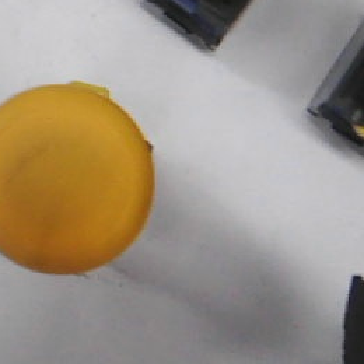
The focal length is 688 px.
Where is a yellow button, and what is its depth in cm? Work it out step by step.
Position in the image: (59, 179)
Edges: (61, 84), (61, 273)
Apparent size = 273 - 84 = 189 px
Physical size ≈ 3.9 cm
Distance from the camera = focal length * physical size / apparent size = 688 * 3.9 / 189 = 14.2 cm
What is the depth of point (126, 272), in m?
0.215
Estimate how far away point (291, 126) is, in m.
0.216
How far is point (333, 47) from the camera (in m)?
0.216
